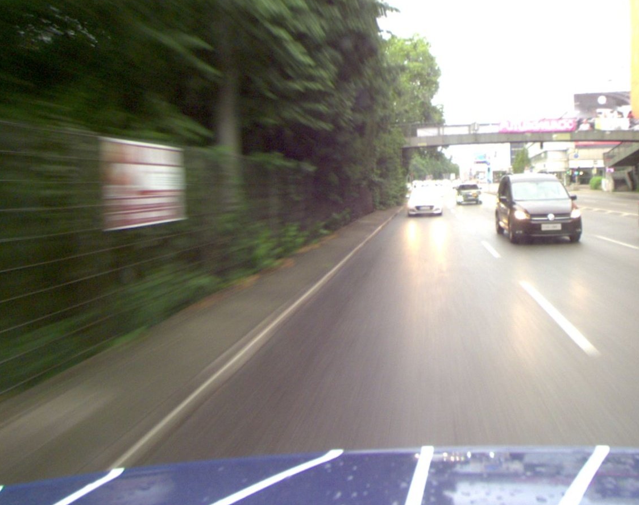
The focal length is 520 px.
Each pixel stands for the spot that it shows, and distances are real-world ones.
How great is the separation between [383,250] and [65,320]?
26.0 feet

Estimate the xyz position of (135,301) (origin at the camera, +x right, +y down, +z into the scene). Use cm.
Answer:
(-187, 49, 630)

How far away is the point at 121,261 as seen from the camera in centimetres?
662

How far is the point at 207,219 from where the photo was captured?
8492 millimetres

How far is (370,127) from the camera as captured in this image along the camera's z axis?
14.3 meters

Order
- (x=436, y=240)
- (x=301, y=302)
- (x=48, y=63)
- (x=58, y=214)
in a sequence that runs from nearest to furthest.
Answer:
(x=48, y=63), (x=58, y=214), (x=301, y=302), (x=436, y=240)

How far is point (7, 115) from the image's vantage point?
5.79 m

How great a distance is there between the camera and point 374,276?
380 inches

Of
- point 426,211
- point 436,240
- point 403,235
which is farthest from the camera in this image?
point 426,211

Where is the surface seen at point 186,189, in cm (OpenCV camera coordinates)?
(-151, -81, 679)

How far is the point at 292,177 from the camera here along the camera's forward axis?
11355 mm

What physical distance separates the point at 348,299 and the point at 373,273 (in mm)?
2184

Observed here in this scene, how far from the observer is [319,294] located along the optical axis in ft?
26.8

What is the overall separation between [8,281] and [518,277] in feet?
22.8

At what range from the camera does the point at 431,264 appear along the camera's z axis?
34.9 ft

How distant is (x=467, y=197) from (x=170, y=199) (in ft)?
109

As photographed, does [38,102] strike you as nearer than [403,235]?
Yes

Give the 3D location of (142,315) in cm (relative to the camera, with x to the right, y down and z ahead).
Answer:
(-163, 59, 576)

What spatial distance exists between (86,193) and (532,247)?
385 inches

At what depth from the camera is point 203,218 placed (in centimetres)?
727

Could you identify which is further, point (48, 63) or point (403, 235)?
point (403, 235)

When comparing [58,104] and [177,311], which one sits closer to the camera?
[58,104]

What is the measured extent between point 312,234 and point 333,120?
10.1 feet
